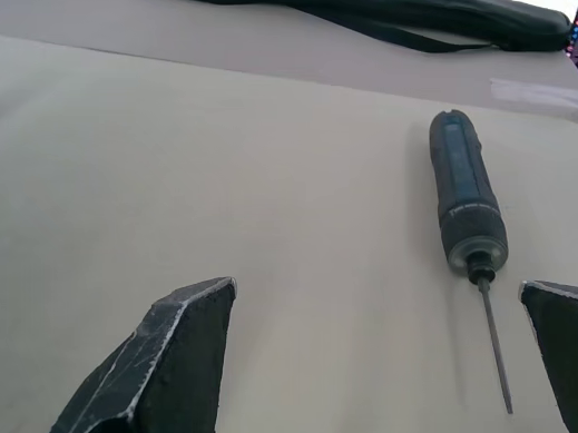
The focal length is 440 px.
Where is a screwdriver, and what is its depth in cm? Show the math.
Pixel: (474, 238)
Endpoints: (450, 268), (507, 256)
Size in the image = sqrt((507 - 450)^2 + (268 - 256)^2) = 58 px
Real size: about 3.2 cm
Distance from the camera = focal length * real size / size in the image = 440 * 3.2 / 58 = 24.3 cm
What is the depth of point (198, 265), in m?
0.24
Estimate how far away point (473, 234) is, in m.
0.24
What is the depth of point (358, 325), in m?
0.22
